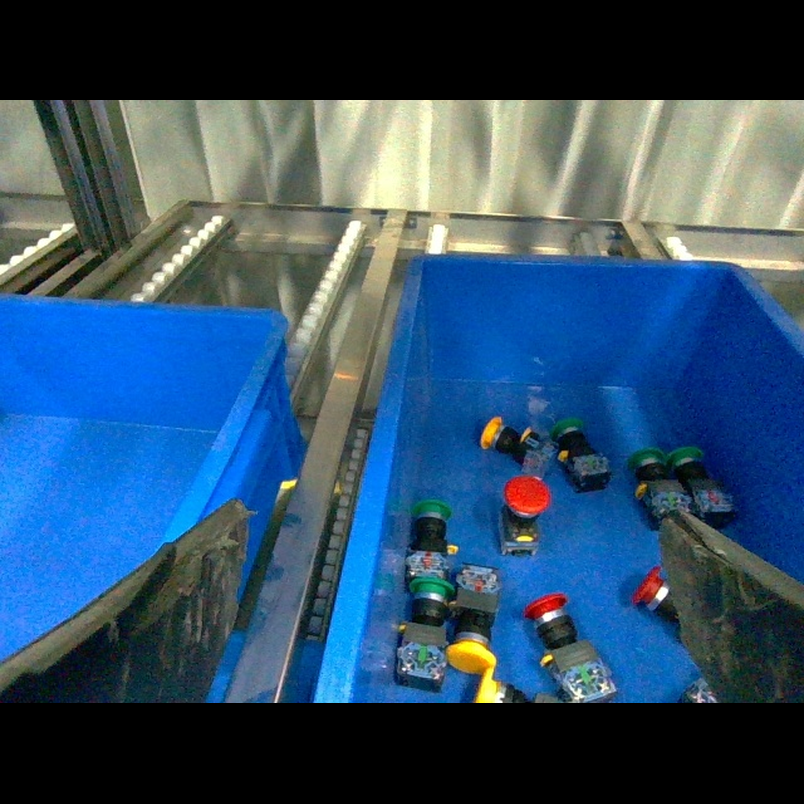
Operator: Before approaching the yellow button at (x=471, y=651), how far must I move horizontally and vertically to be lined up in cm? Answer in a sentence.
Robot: To aim the arm at the yellow button at (x=471, y=651), jog it 4.2 centimetres to the right and 26.6 centimetres down.
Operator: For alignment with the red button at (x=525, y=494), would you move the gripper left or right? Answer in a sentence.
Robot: The side of the gripper that the red button at (x=525, y=494) is on is the right.
